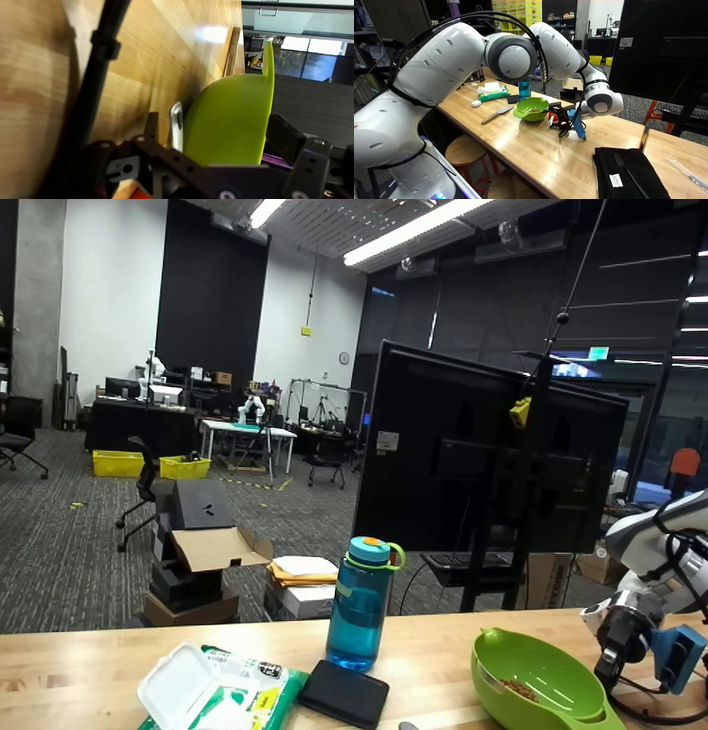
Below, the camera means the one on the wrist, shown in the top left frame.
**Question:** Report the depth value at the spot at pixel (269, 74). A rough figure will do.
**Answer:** Roughly 21 centimetres from the viewpoint.

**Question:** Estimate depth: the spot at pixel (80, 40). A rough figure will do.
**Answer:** That's 9 centimetres.

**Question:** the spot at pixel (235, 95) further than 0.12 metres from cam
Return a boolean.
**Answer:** True

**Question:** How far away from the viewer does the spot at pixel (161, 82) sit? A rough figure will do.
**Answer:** Roughly 17 centimetres.

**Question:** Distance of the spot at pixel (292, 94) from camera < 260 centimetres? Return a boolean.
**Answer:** True

